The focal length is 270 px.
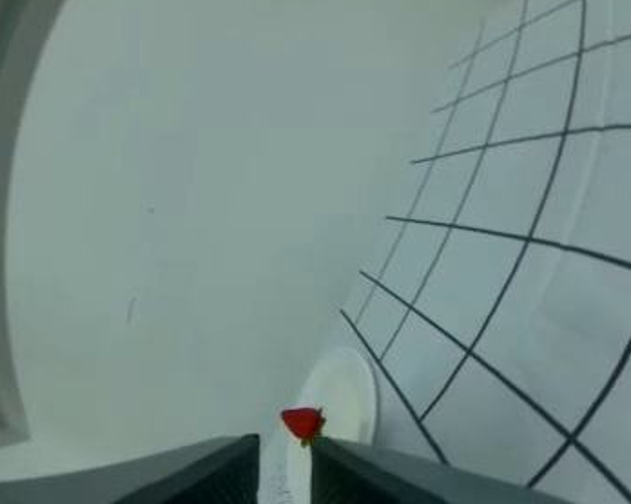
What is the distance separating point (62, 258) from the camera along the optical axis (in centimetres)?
32.1

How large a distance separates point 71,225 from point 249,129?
289mm

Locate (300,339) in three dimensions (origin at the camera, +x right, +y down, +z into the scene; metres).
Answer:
(-0.023, 0.135, 0.405)

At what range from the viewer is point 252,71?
308 mm

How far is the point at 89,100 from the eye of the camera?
0.279 metres

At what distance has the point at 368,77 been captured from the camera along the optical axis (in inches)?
12.93

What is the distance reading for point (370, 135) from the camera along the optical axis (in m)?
0.346

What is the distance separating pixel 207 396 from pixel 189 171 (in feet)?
1.208

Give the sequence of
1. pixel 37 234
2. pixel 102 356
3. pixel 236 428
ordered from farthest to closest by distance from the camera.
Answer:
pixel 236 428, pixel 102 356, pixel 37 234

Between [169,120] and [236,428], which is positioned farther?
[236,428]

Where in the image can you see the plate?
(343, 390)

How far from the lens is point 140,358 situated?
379 mm

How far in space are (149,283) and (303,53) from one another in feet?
1.210

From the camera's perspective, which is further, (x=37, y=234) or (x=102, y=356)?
(x=102, y=356)

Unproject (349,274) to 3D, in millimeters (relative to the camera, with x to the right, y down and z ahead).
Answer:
(48, 31, 387)

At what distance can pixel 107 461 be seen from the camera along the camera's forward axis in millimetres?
435

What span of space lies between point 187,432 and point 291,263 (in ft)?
1.324

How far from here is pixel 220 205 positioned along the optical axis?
1.123ft
